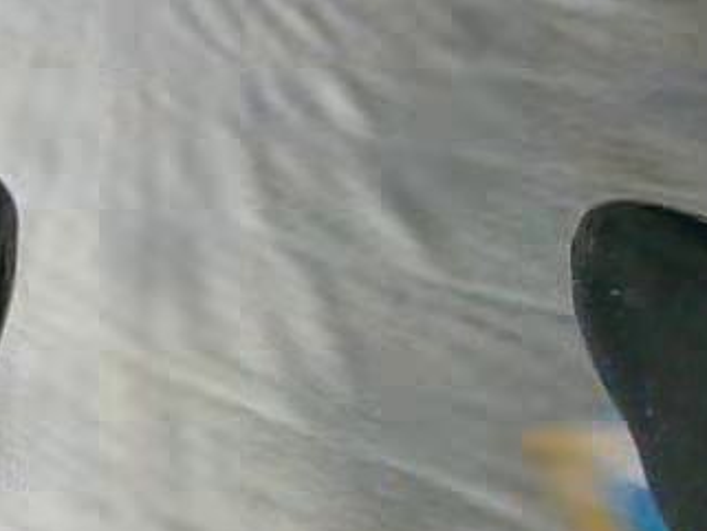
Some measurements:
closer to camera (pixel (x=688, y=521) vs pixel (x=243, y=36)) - Pixel (x=688, y=521)
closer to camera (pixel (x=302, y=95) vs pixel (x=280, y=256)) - Pixel (x=280, y=256)
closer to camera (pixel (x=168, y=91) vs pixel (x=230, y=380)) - Pixel (x=230, y=380)
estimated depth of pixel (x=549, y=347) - 15 in
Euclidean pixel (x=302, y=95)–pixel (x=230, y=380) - 10 in
